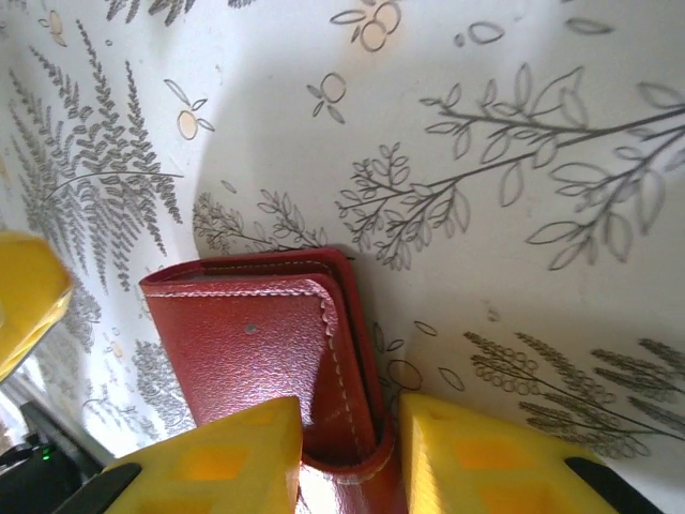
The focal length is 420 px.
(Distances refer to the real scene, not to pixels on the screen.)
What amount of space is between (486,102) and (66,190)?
7.26 inches

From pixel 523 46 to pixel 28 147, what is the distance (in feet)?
0.718

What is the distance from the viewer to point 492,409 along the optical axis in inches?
3.35

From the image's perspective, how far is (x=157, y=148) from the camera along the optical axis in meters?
0.127

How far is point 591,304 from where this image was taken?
0.067 meters

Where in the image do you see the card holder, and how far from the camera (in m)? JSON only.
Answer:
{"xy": [269, 354], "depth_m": 0.095}

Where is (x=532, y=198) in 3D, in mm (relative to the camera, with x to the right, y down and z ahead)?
(30, -9, 67)

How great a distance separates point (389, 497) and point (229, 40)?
0.110 m

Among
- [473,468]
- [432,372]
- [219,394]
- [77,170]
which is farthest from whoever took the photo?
[77,170]

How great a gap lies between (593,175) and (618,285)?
0.058 feet

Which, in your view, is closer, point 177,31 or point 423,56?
point 423,56

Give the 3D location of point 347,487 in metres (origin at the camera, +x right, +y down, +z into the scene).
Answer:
(0.000, 0.050, 0.090)

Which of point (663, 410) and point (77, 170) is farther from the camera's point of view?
point (77, 170)

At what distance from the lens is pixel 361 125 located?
0.082 metres

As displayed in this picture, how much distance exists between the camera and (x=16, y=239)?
0.361 ft

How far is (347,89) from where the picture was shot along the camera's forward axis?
0.081 metres

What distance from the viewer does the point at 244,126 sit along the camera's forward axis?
0.102 meters

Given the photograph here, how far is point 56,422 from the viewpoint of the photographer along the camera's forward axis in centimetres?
36.3
